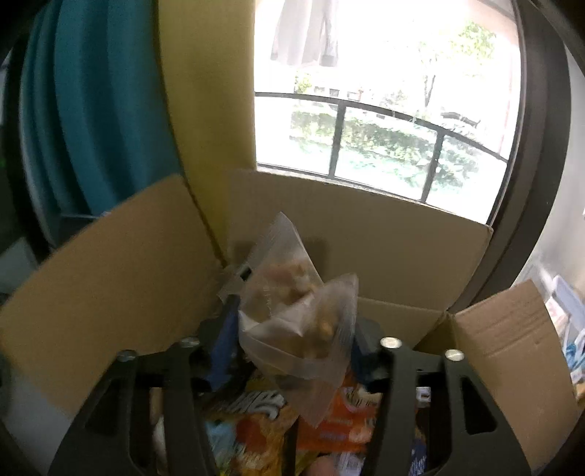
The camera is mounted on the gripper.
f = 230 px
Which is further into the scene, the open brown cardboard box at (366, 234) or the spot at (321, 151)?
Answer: The spot at (321, 151)
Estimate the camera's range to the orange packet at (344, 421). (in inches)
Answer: 5.6 inches
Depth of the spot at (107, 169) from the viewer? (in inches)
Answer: 8.3 inches
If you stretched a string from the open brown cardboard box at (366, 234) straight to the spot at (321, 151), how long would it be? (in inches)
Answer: 62.1 inches
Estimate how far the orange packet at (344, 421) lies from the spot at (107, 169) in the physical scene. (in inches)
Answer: 15.0 inches
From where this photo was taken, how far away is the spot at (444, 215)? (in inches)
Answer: 6.4 inches
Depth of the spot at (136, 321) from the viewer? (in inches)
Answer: 5.1 inches
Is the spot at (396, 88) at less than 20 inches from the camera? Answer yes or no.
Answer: No
